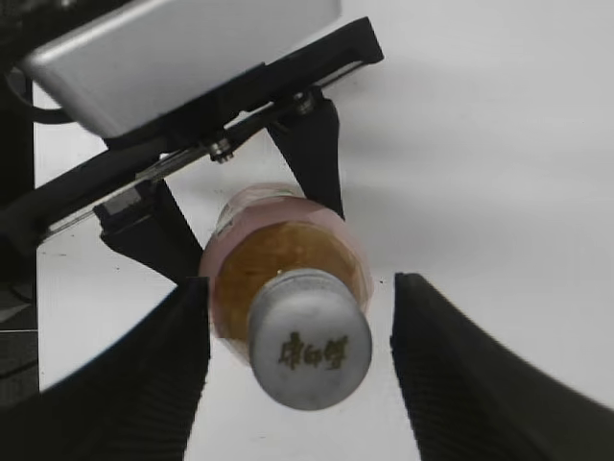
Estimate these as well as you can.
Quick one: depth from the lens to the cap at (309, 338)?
115 mm
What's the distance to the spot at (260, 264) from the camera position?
152 mm
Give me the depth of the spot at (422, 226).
356 mm
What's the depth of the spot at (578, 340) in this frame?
377 mm
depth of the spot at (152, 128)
161 mm
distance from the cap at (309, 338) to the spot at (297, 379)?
10 mm
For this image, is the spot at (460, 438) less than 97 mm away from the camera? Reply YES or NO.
YES
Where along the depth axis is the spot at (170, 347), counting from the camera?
88 mm
